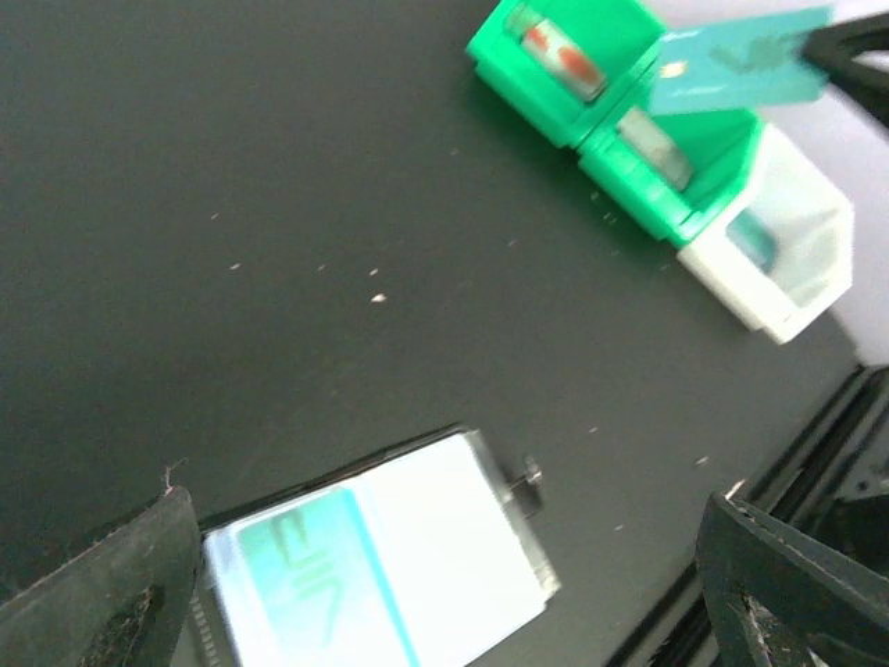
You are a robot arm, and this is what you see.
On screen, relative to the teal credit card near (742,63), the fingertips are lower.
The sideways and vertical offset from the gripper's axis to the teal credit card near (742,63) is 6.2 inches to the right and 3.1 inches up.
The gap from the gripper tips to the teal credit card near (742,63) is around 12.4 inches.
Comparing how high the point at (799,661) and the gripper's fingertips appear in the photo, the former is lower.
